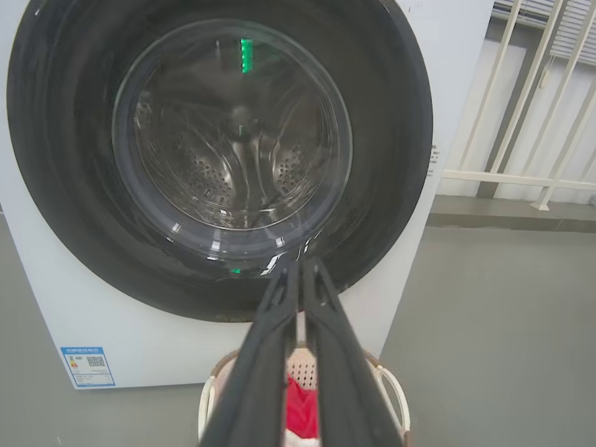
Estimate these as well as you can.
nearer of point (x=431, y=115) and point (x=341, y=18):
Point (x=341, y=18)
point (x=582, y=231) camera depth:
158.3 cm
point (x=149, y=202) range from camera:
43.8 cm
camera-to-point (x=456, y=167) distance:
163.1 cm
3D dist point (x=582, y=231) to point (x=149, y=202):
210.9 cm
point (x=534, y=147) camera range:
150.4 cm
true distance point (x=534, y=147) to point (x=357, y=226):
158.3 cm
